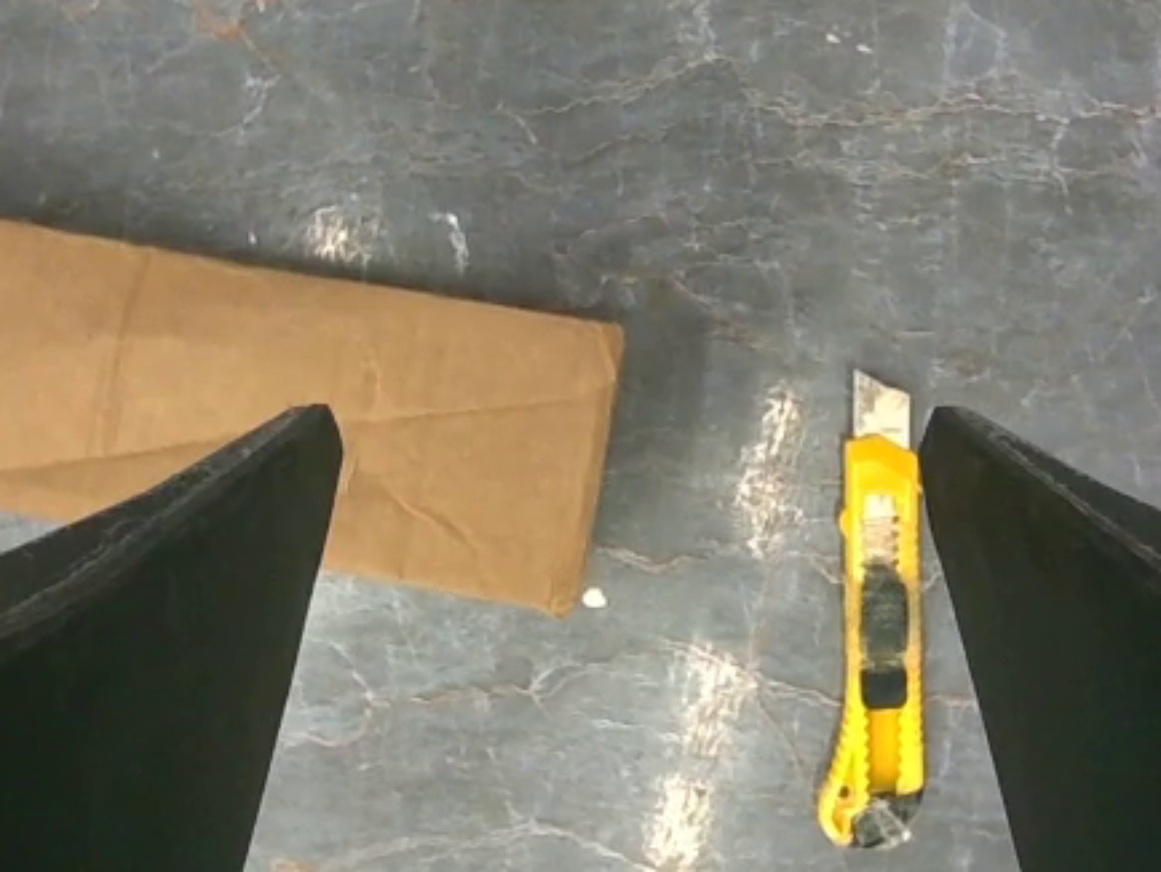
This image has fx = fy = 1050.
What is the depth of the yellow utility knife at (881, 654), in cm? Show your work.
True span ~ 14.6 cm
Endpoints: (867, 847), (901, 391)
Span in the image = sqrt((901 - 867)**2 + (847 - 391)**2) = 457 px
Distance from the camera = focal length * true span / span in the image = 1050 * 14.6 / 457 = 33.5 cm
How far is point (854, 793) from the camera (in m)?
0.325
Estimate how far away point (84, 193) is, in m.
0.333
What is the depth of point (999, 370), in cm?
33.3
